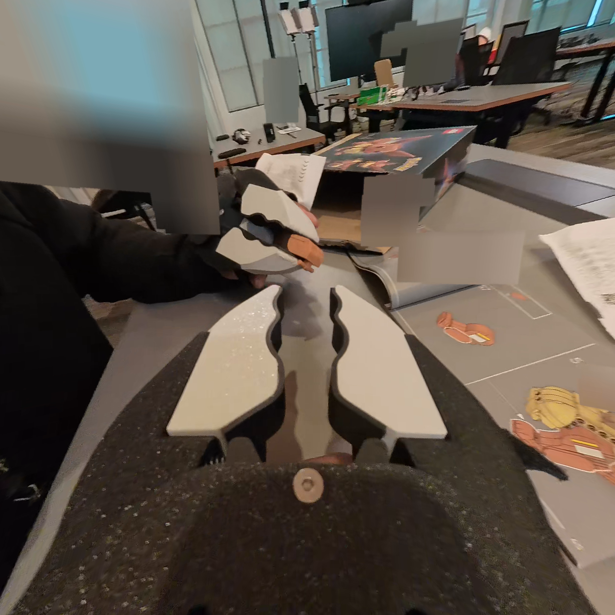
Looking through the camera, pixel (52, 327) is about 23.9 centimetres away.
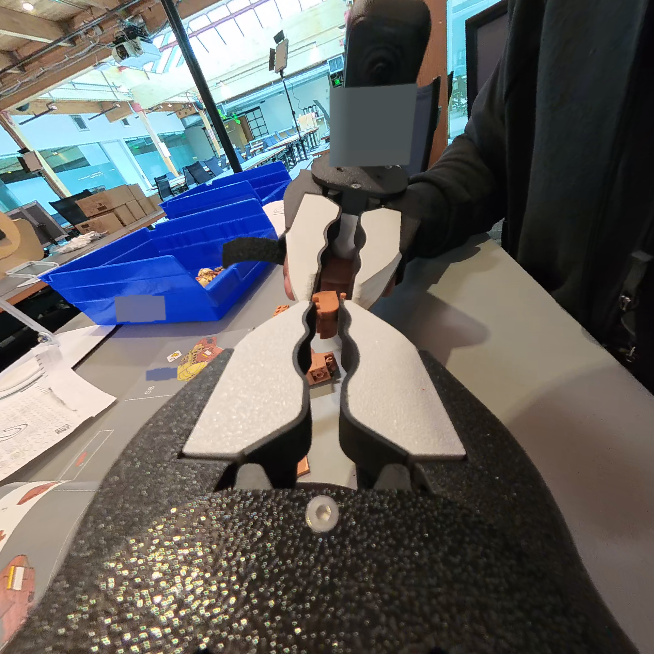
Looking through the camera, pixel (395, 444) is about 6.5 centimetres away.
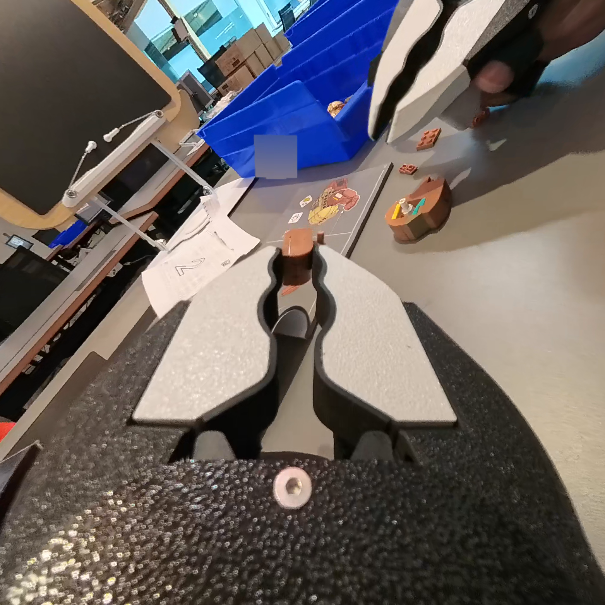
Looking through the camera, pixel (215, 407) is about 6.7 centimetres away.
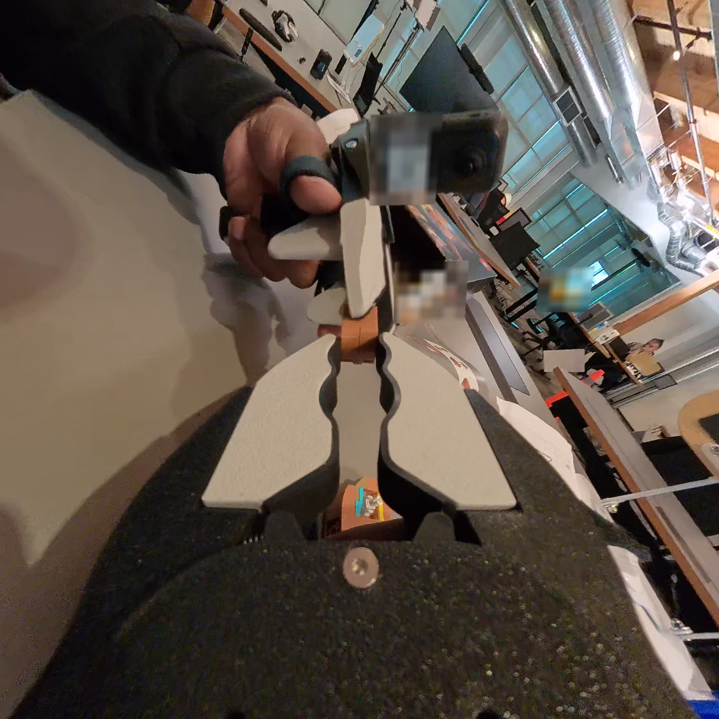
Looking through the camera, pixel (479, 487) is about 6.7 centimetres away.
